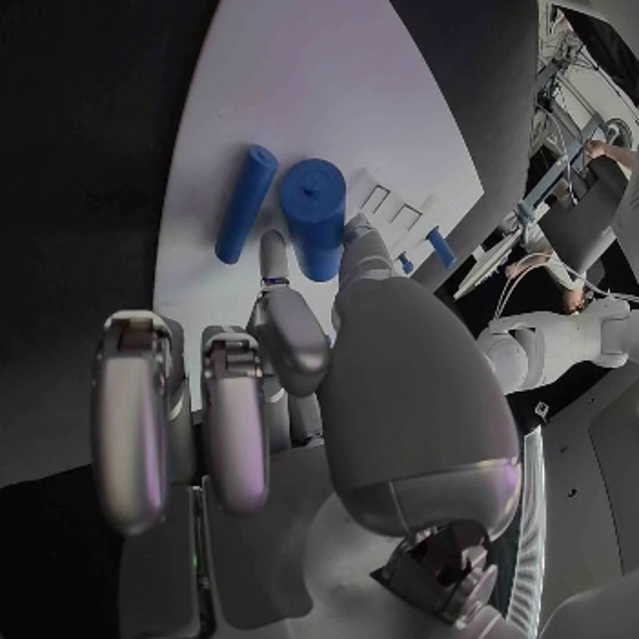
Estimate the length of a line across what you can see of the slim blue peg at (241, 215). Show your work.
Physical size ≈ 5.1 cm
Opposite edges: (224, 262), (266, 150)
Apparent size = √((266 - 224)² + (262 - 150)²) = 120 px
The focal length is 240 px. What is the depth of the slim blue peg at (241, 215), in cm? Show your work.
Distance = focal length × physical size / apparent size = 240 × 5.1 / 120 = 10.2 cm
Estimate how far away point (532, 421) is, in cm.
219.4
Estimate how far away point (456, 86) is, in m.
0.135
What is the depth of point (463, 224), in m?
0.390
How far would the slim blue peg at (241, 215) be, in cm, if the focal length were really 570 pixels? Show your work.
Distance = focal length × physical size / apparent size = 570 × 5.1 / 120 = 24.2 cm
